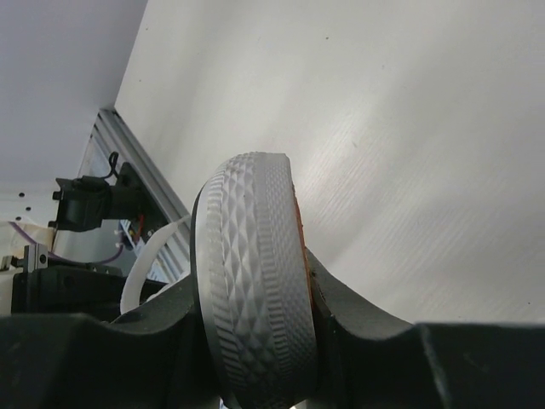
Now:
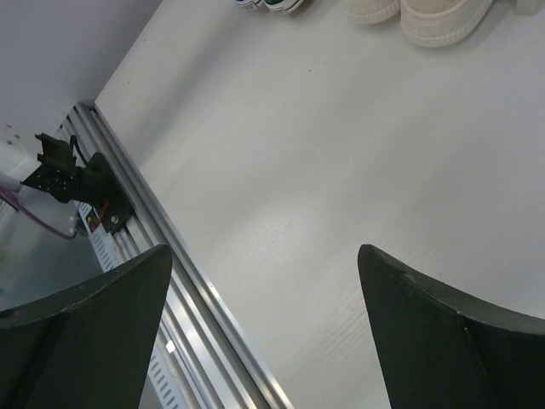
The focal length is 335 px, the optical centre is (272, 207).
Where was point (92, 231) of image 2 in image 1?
[135, 244]
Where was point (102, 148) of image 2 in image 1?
[129, 157]
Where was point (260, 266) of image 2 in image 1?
hidden
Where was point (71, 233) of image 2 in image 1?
[117, 249]
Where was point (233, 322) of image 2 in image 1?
hidden
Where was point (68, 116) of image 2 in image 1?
[95, 124]
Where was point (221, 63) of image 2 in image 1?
[226, 44]
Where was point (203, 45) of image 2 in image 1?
[204, 24]
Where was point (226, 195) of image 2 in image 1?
hidden
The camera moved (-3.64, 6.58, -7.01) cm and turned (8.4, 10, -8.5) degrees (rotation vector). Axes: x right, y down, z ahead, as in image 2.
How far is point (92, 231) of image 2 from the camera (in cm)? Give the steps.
In image 1: (135, 244)
Lens distortion: small
Corrected for the turn = (135, 244) rotated by (-8.4, -10, 8.5) degrees = (48, 273)
Disparity in x = 48 − 92 = -44 px
Pixels from centre = 48 − 272 = -224 px
Depth = (focal length × move right − pixels from centre × move ahead) / disparity = (335 × (-3.64) − (-224) × (-7.01)) / (-44) = (-1219.4 − 1570.24) / (-44) = -2789.64 / (-44) = 63.4 cm
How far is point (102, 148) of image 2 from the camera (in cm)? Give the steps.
In image 1: (129, 157)
Lens distortion: small
Corrected for the turn = (129, 157) rotated by (-8.4, -10, 8.5) degrees = (63, 177)
Disparity in x = 63 − 102 = -39 px
Pixels from centre = 63 − 272 = -209 px
Depth = (focal length × move right − pixels from centre × move ahead) / disparity = (335 × (-3.64) − (-209) × (-7.01)) / (-39) = (-1219.4 − 1465.09) / (-39) = -2684.49 / (-39) = 68.8 cm
